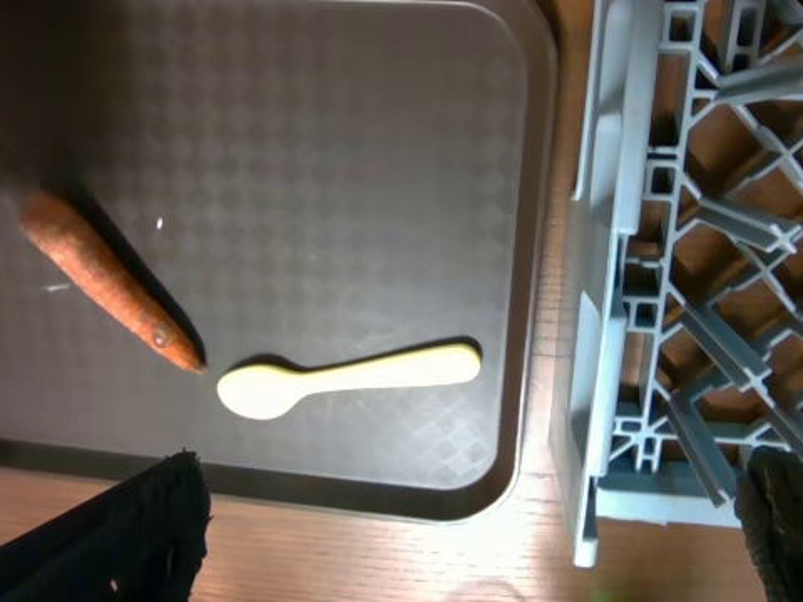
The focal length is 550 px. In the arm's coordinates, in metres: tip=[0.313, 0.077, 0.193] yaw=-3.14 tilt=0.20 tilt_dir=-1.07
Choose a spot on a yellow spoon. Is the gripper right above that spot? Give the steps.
Yellow spoon: at (261, 390)
Spot straight below the gripper: (501, 269)
Offset right in the image ≈ -0.139 m
Offset up in the image ≈ -0.076 m
Image right, in the arm's axes = (cos(yaw), sin(yaw)) = (cos(-3.14), sin(-3.14)) = (-1.000, -0.002)
Image up, in the arm's axes = (-sin(yaw), cos(yaw)) = (0.002, -1.000)
Move = offset right · image right + offset up · image up = -0.139 · (-1.000, -0.002) + (-0.076) · (0.002, -1.000) = (0.139, 0.076) m
Target = tip + move = (0.313, 0.077) + (0.139, 0.076) = (0.452, 0.153) m
Distance to move = √(0.139² + 0.076²) = 0.158 m
Lined up (within 0.02 m)? 0.158 ≥ 0.02, so no
